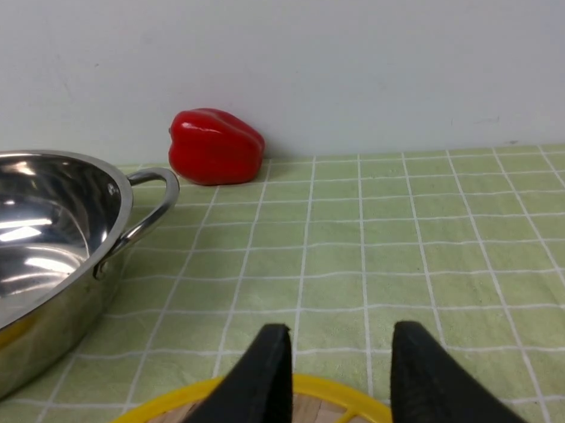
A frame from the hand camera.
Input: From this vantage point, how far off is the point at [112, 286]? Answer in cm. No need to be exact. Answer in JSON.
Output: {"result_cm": 41}
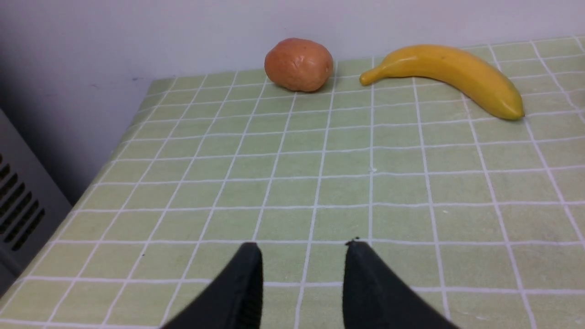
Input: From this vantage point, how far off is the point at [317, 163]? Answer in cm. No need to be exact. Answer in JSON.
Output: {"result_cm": 38}
